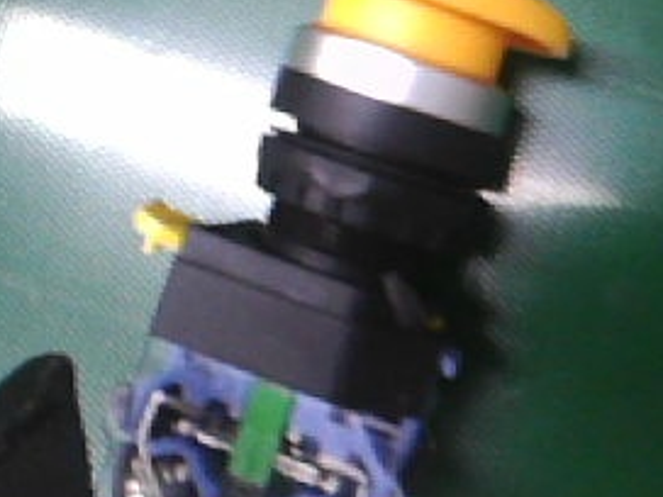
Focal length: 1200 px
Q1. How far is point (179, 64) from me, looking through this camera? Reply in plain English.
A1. I'd estimate 6.9 inches.

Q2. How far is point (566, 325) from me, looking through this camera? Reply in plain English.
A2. I'd estimate 6.5 inches.

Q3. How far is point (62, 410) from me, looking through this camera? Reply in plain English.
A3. I'd estimate 4.4 inches.

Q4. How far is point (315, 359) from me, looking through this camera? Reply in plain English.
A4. I'd estimate 5.2 inches.

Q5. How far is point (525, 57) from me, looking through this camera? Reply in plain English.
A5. I'd estimate 6.5 inches.

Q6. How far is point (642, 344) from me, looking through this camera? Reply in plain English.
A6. I'd estimate 6.4 inches.

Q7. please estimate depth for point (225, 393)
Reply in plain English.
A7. 5.5 inches.

